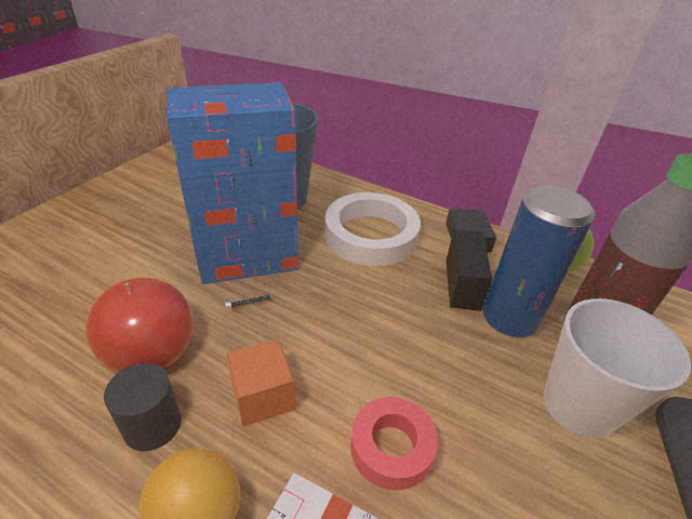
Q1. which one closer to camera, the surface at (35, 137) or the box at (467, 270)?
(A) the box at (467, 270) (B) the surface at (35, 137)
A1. (A) the box at (467, 270)

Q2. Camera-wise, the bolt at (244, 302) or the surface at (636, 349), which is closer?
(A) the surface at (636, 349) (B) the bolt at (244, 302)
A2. (A) the surface at (636, 349)

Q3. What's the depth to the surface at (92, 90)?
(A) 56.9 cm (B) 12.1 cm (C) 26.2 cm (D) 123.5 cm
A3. (A) 56.9 cm

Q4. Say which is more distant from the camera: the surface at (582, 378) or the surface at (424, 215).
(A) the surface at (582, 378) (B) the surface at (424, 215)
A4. (B) the surface at (424, 215)

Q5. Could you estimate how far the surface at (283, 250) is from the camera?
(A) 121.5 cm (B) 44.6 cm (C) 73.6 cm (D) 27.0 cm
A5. (B) 44.6 cm

